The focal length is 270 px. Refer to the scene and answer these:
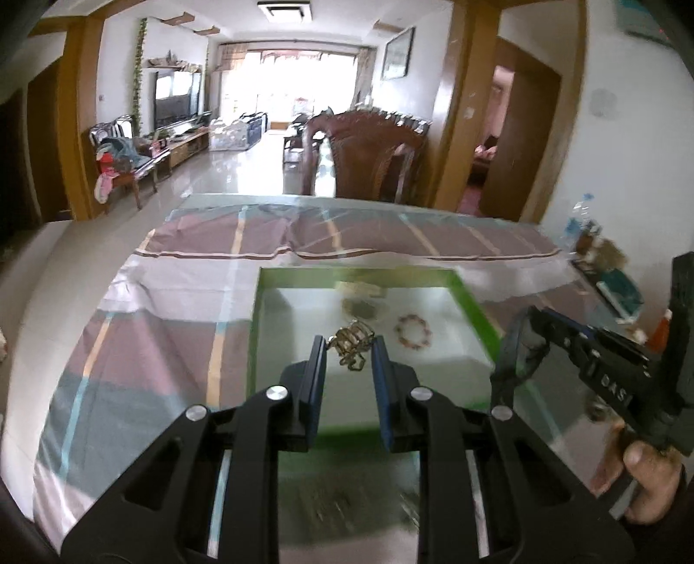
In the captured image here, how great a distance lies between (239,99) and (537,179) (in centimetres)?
547.5

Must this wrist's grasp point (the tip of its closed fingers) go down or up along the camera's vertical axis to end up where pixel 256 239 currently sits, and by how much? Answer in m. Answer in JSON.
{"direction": "up", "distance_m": 0.103}

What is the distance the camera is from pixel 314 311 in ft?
1.17

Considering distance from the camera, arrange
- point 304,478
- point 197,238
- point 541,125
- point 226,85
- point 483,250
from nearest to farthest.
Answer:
point 304,478 < point 197,238 < point 483,250 < point 541,125 < point 226,85

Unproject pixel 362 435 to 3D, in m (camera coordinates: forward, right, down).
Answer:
(0.189, 0.012, 0.130)

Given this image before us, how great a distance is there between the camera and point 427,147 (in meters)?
2.24

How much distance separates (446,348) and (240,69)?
241.65 inches

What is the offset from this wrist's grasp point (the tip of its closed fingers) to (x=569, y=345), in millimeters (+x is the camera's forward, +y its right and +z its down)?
(5, 158, 16)

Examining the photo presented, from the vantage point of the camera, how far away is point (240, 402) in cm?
24.4

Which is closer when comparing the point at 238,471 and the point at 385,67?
the point at 238,471

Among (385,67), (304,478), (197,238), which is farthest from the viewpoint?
(385,67)

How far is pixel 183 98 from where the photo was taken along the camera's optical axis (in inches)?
126.04

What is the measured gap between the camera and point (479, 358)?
0.31 metres

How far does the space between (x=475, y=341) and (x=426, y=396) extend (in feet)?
0.95

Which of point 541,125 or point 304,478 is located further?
point 541,125

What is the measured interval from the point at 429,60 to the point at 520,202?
197.5cm

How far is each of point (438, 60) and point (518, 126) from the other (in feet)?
4.07

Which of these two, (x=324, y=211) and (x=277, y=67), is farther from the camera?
(x=277, y=67)

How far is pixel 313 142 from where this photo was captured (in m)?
0.88

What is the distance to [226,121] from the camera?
3753 millimetres

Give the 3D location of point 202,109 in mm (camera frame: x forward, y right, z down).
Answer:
(4020, -2925, -3326)

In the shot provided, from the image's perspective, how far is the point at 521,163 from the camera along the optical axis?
2.44 meters

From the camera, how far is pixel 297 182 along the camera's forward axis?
3037mm

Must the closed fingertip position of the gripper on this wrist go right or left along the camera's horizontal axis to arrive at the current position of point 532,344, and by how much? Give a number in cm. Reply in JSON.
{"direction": "right", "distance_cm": 14.9}

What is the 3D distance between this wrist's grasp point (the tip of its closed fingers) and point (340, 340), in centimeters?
1.5

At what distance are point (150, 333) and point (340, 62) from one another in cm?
607.8

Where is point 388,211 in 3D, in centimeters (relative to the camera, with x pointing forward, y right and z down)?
(67.8, 10.8, -16.5)
